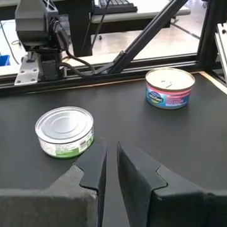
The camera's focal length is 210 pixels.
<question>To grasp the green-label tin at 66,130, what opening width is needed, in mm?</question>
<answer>83</answer>
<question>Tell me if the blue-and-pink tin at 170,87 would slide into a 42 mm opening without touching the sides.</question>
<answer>Nope.</answer>
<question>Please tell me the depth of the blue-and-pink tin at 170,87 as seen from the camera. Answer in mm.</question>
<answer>353</answer>
